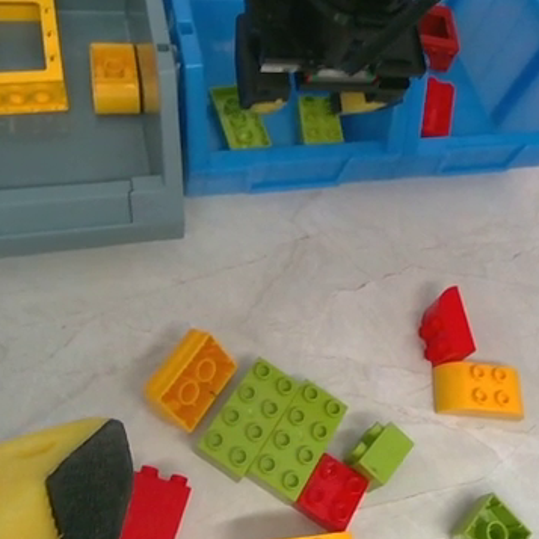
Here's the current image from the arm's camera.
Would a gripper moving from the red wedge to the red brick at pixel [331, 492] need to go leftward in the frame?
yes

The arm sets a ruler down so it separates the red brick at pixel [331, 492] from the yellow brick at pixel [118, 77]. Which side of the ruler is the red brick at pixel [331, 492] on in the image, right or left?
right

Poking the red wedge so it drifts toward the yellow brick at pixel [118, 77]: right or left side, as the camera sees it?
right

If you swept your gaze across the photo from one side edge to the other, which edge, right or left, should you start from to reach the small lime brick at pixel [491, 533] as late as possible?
left

